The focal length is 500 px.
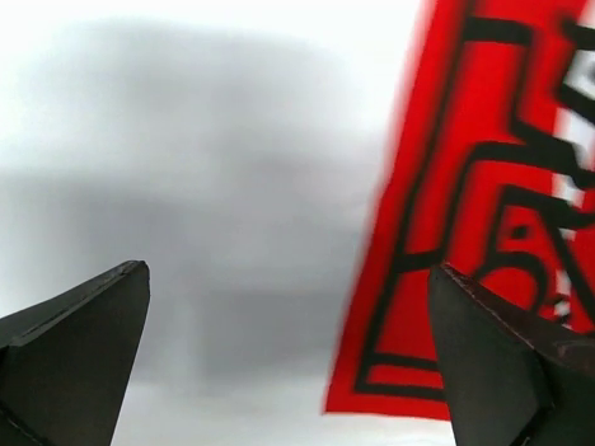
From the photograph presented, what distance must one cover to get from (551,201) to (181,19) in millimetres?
150

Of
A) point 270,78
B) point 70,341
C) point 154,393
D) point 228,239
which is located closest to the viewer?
point 70,341

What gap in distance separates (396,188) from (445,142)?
0.93 inches

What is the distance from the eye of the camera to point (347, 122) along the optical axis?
0.556ft

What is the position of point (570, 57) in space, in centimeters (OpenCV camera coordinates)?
(9.4, -5.7, 16.9)

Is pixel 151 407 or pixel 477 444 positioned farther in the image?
pixel 151 407

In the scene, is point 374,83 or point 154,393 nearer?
point 374,83

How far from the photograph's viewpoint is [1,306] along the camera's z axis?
0.598ft

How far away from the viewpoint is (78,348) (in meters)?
0.106

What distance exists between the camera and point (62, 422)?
100 millimetres

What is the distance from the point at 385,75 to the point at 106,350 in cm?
11.8

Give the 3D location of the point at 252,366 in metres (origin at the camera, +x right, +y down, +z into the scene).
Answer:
(-0.019, 0.059, 0.206)

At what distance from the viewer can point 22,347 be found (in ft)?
0.281

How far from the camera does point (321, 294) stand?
19.6cm

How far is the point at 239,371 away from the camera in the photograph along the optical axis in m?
0.207

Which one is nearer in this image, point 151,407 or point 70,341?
point 70,341

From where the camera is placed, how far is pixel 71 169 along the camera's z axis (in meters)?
0.165

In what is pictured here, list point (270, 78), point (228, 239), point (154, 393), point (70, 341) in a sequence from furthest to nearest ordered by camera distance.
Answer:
1. point (154, 393)
2. point (228, 239)
3. point (270, 78)
4. point (70, 341)

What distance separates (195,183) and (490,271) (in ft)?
0.399

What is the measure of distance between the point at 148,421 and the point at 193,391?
2.5 centimetres

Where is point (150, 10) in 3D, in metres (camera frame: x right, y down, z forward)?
(-0.044, -0.064, 0.148)

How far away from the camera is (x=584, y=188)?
0.191m

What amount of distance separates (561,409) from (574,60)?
141 mm
